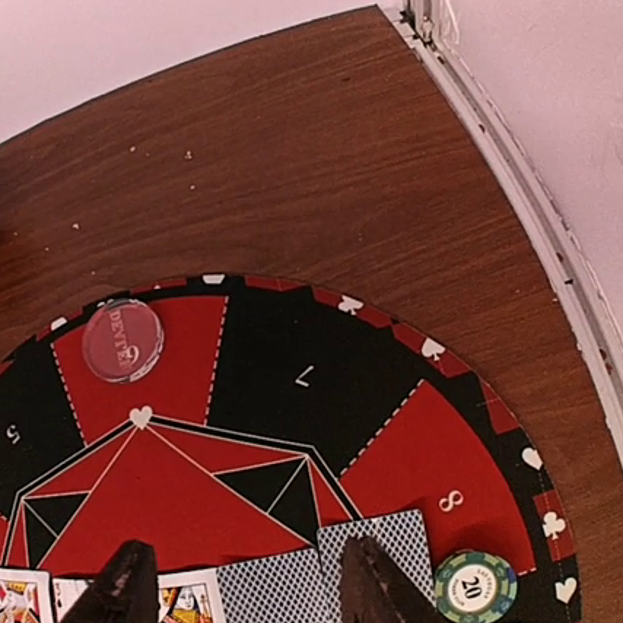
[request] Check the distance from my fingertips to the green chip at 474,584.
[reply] Approx. 19.0 cm
